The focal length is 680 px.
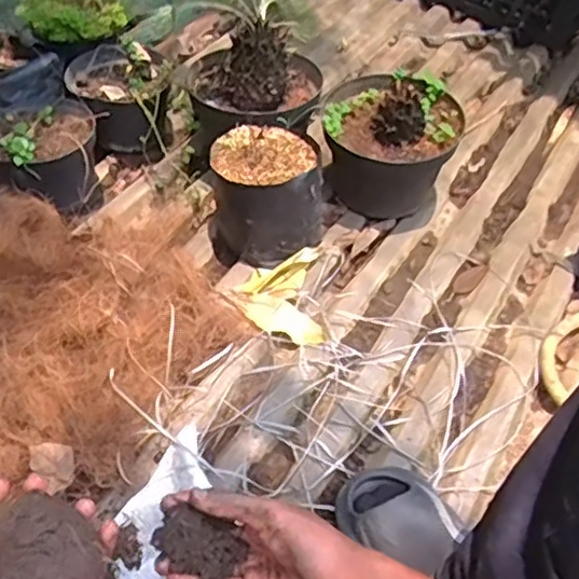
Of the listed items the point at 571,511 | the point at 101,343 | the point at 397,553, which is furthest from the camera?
the point at 101,343

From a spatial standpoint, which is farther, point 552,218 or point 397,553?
point 552,218

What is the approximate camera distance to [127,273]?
0.851 meters

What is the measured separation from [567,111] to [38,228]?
0.999 meters

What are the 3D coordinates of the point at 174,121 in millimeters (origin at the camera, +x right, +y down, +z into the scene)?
(-210, -307, 1228)

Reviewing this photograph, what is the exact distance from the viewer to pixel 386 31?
5.061 ft

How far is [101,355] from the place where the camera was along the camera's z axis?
0.792 meters

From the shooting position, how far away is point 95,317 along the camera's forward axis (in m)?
0.810

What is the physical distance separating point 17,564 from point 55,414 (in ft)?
1.372

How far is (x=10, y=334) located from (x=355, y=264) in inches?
19.72

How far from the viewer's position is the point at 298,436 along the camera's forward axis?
0.827 m

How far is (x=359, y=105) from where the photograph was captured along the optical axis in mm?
1070

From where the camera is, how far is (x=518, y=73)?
4.711 ft

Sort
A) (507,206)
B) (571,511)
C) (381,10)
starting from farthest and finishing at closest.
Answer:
(381,10) > (507,206) > (571,511)

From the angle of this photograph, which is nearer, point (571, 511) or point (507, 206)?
point (571, 511)

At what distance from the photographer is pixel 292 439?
824mm

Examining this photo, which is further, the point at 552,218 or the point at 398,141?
the point at 552,218

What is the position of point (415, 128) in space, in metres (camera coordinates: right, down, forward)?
(0.190, -0.242, 1.013)

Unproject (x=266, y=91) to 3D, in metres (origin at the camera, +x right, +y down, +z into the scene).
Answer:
(-0.035, -0.305, 1.033)

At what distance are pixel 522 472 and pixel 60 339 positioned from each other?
516mm

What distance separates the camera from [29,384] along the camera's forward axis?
752 millimetres

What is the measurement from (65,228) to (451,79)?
89.6cm

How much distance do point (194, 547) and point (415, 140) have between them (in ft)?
2.355
